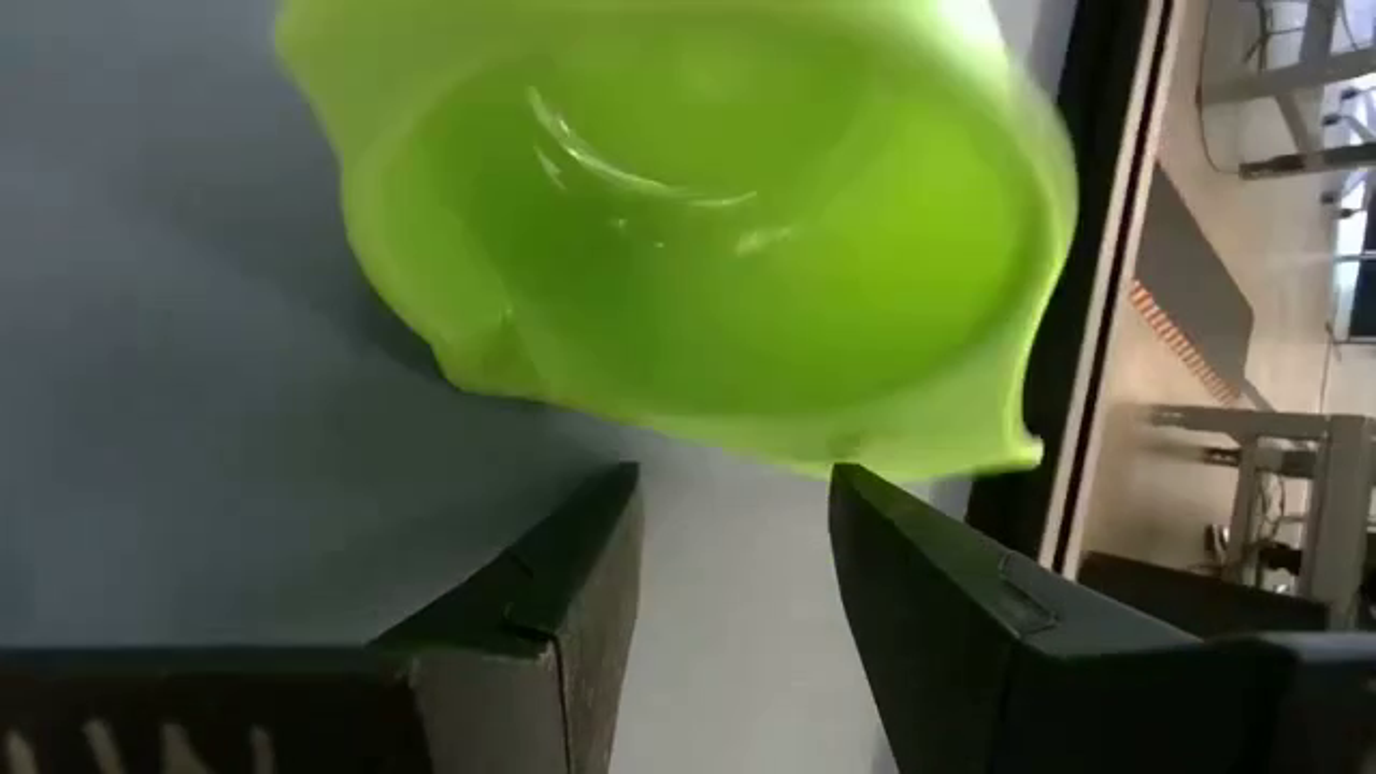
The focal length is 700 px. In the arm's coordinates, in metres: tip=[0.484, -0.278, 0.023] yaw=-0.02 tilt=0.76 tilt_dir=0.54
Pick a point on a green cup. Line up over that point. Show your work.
Green cup: pixel (710, 205)
Going straight down, the gripper lands at: (716, 494)
Offset right in the image: about -0.019 m
Offset up in the image: about 0.041 m
Image right, in the arm's axes = (cos(yaw), sin(yaw)) = (cos(-0.02), sin(-0.02)) = (1.000, -0.020)
Image up, in the arm's axes = (-sin(yaw), cos(yaw)) = (0.020, 1.000)
Move = offset right * image right + offset up * image up = -0.019 * (1.000, -0.020) + 0.041 * (0.020, 1.000) = (-0.018, 0.041) m
New position = tip + move = (0.484, -0.278) + (-0.018, 0.041) = (0.466, -0.237) m
Distance to move = sqrt((-0.018)^2 + 0.041^2) = 0.045 m
Lined up before the move (within 0.02 m)? 0.045 >= 0.02, so no
